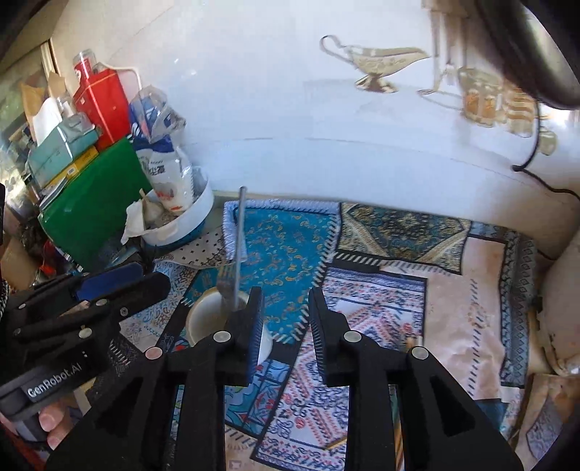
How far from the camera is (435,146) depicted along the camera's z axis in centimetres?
23.5

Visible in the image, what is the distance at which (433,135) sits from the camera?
225mm

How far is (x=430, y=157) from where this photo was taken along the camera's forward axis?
9.85 inches

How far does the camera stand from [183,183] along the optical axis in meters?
0.35

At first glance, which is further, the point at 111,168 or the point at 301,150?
the point at 111,168

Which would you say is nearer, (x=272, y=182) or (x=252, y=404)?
(x=252, y=404)

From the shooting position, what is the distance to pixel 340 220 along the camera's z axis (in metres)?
0.40

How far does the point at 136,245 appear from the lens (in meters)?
0.38

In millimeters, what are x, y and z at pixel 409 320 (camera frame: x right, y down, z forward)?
(184, 118, 275)

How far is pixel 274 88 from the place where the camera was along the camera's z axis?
0.27 metres

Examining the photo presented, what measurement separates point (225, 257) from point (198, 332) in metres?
0.19

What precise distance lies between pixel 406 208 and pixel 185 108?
0.43 meters

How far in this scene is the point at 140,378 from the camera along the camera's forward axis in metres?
0.05

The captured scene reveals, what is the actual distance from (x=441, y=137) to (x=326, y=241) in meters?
0.26

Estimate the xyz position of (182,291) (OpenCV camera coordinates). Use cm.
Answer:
(-18.7, 9.7, 38.0)

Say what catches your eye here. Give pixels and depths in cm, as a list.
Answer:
- fork [226,286]: 24.9 cm

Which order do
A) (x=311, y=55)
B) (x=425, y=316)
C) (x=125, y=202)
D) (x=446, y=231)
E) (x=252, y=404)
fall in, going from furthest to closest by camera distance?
(x=125, y=202)
(x=446, y=231)
(x=425, y=316)
(x=252, y=404)
(x=311, y=55)

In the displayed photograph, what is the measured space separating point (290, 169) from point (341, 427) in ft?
1.31
